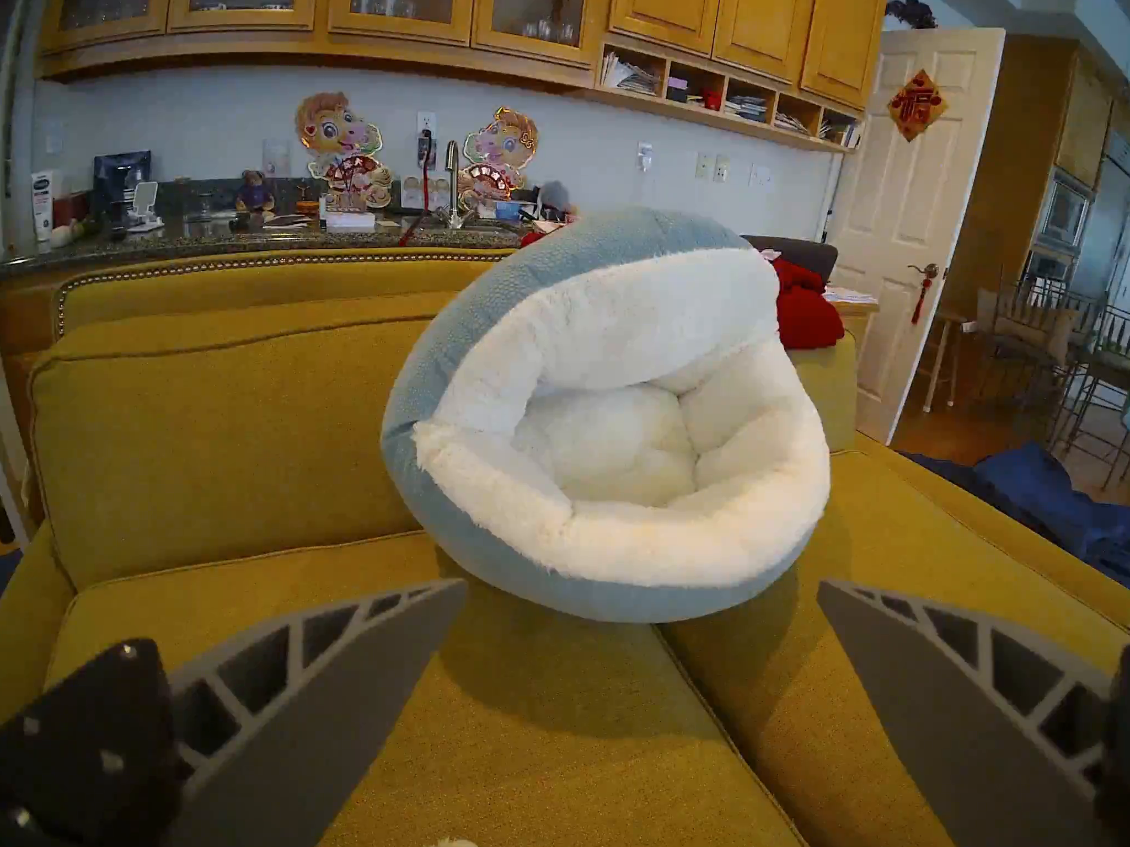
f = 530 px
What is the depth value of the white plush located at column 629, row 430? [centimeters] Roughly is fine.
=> around 64 cm
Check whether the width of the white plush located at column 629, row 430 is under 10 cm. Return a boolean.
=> false
